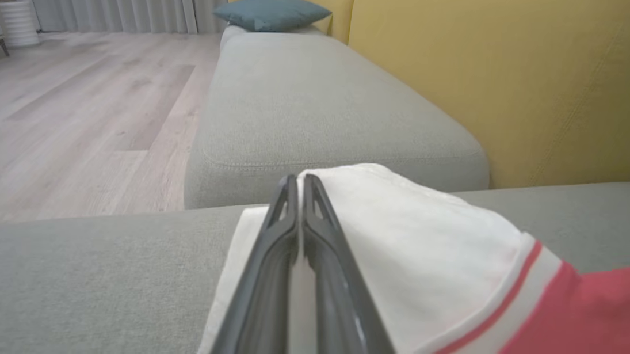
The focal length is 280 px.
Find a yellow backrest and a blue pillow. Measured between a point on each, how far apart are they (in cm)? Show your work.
Yellow backrest: pixel (520, 35), depth ~ 50.0 cm
Blue pillow: pixel (272, 13), depth ~ 138.3 cm
Gap in the image plane ~ 73.1 cm
Depth gap = 138.3 - 50.0 = 88.3 cm
Distance = sqrt(gap in the image plane**2 + depth gap**2) = sqrt(73.1**2 + 88.3**2) = 114.6 cm
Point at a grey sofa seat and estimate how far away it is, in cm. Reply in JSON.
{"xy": [308, 108], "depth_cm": 55.3}
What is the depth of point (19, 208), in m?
0.77
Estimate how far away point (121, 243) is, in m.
0.26
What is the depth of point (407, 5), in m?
0.87
